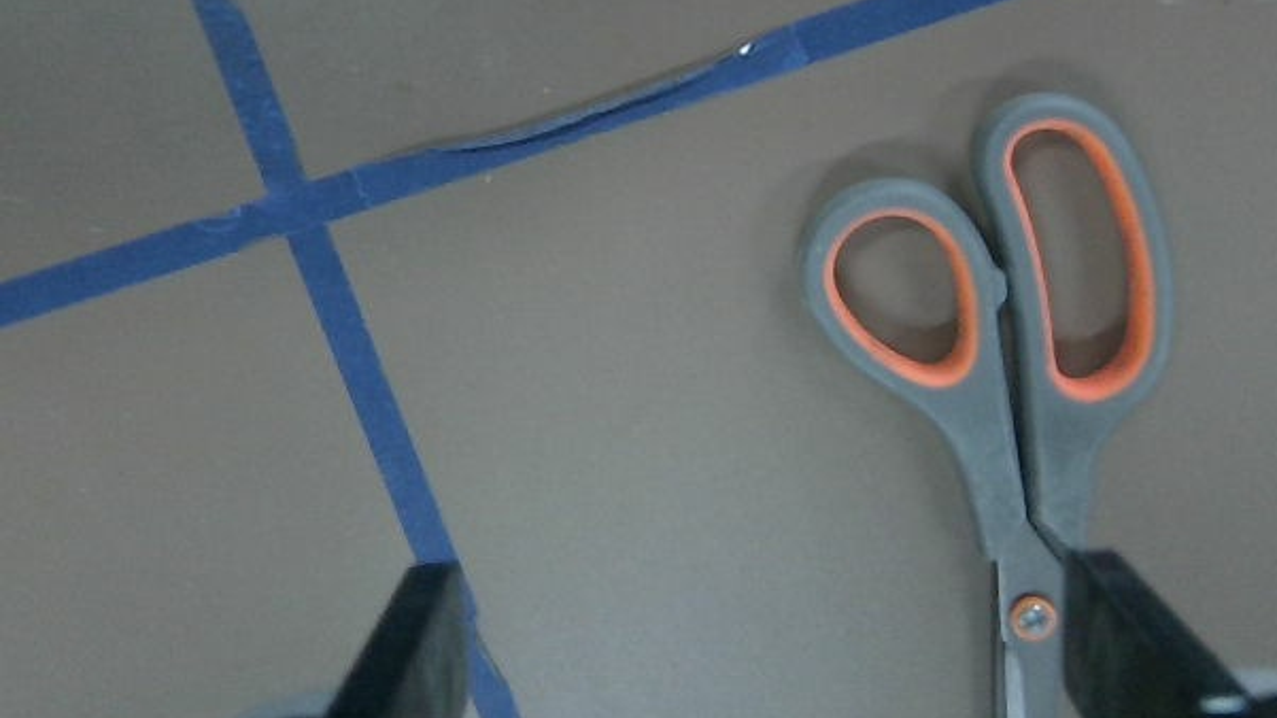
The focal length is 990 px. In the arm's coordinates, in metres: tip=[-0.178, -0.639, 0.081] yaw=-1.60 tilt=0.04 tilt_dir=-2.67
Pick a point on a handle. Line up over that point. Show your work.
Handle: at (1074, 413)
Going straight down, the gripper lands at: (731, 426)
Gap right in the image ≈ 0.077 m
Gap up in the image ≈ 0.003 m
Image right, in the arm's axes = (cos(yaw), sin(yaw)) = (cos(-1.60), sin(-1.60)) = (-0.029, -1.000)
Image up, in the arm's axes = (-sin(yaw), cos(yaw)) = (1.000, -0.029)
Move = gap right × image right + gap up × image up = 0.077 × (-0.029, -1.000) + 0.003 × (1.000, -0.029) = (0.001, -0.077) m
Goal = tip + move = (-0.178, -0.639) + (0.001, -0.077) = (-0.177, -0.716) m
Distance to move = √(0.001² + (-0.077)²) = 0.077 m
Lined up before the move (within 0.02 m)? 0.077 ≥ 0.02, so no
